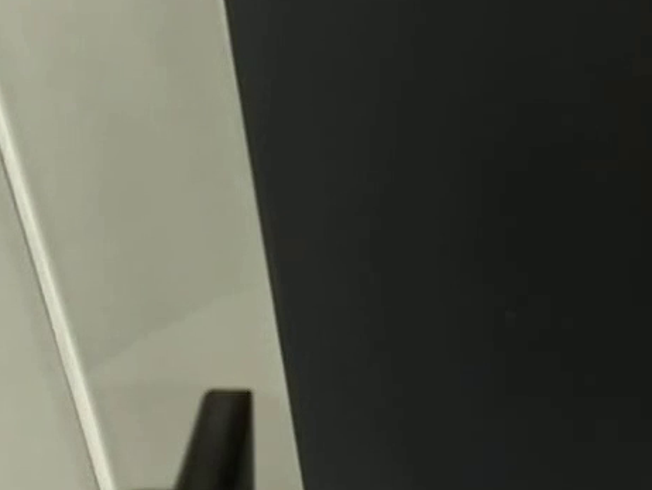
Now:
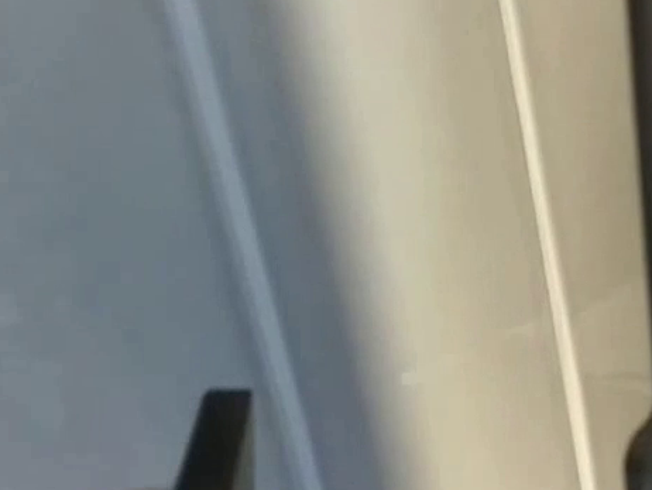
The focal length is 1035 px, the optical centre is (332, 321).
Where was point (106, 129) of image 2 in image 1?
out of view
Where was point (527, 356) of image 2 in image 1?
[28, 375]
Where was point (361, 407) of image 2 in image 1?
out of view
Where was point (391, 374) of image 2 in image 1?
out of view
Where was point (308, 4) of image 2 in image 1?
out of view
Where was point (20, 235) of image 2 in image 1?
out of view
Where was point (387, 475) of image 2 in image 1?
out of view
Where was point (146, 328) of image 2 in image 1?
out of view
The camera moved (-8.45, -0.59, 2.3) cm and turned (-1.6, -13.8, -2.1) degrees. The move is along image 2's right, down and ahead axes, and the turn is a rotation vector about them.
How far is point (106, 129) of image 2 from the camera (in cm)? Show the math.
In image 1: out of view, so can't triangulate
Depth by eye ≈ 27.7 cm
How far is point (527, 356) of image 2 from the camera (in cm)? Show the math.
In image 1: (28, 375)
Lens distortion: small
With the camera's turn undone = (28, 375) rotated by (1.6, 13.8, 2.1) degrees = (285, 338)
Disparity in x = 285 − 527 = -242 px
Pixels from centre = 285 − 332 = -47 px
Depth = (focal length × move right − pixels from centre × move ahead) ÷ disparity = (1035 × (-8.45) − (-47) × 2.3) ÷ (-242) = (-8745.75 − (-108.1)) ÷ (-242) = -8637.65 ÷ (-242) = 35.7 cm
